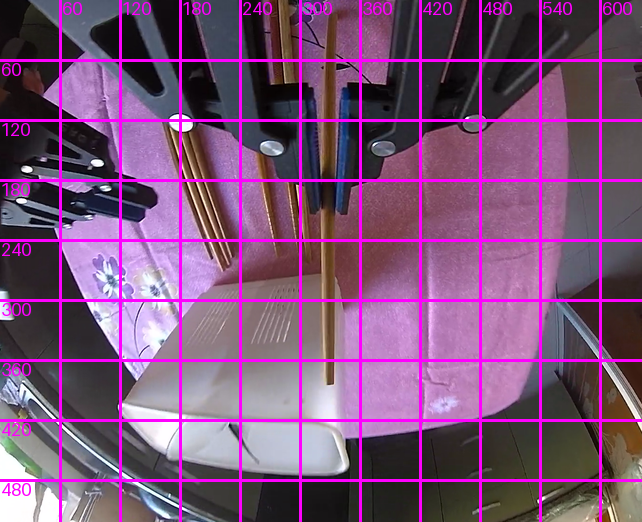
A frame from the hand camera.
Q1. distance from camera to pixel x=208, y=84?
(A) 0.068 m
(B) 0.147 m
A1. A

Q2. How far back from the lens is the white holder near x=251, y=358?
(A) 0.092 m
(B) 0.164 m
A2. B

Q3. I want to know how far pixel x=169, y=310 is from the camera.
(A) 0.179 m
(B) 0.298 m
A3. B

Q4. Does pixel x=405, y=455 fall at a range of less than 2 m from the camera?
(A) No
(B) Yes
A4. B

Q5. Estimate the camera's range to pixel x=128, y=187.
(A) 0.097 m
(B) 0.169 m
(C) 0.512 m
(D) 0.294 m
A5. B

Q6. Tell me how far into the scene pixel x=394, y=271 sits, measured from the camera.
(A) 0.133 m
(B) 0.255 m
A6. B

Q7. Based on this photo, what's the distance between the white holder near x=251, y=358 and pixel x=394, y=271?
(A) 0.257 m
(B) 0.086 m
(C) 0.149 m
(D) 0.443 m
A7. C

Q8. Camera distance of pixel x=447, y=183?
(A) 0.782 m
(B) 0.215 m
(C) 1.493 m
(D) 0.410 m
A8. B

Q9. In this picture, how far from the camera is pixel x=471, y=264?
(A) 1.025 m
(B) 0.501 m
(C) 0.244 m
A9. C

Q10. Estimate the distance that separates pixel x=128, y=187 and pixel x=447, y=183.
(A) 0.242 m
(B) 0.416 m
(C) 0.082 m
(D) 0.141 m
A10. A

